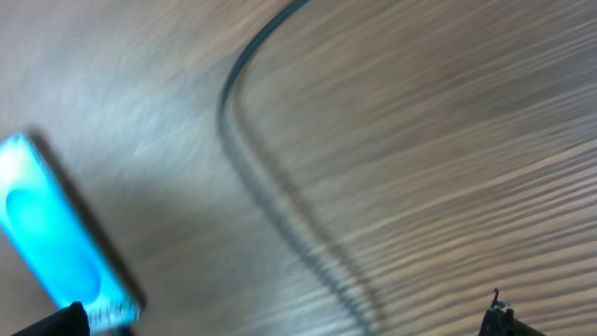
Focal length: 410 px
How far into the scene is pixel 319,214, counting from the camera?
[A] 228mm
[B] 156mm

A

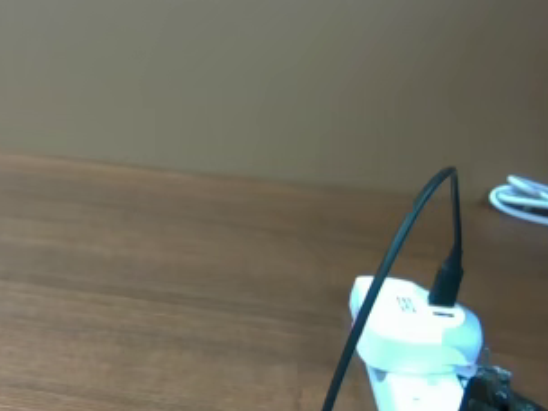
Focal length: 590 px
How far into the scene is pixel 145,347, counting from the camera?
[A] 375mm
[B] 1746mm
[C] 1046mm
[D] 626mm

A

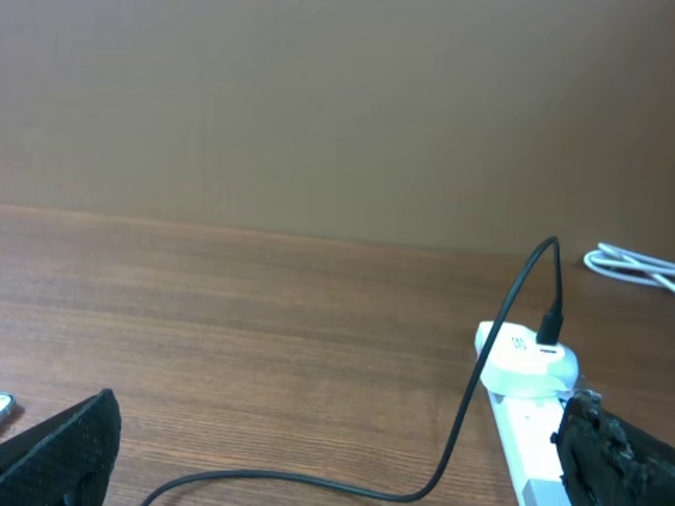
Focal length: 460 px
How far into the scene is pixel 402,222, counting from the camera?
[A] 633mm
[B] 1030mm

A

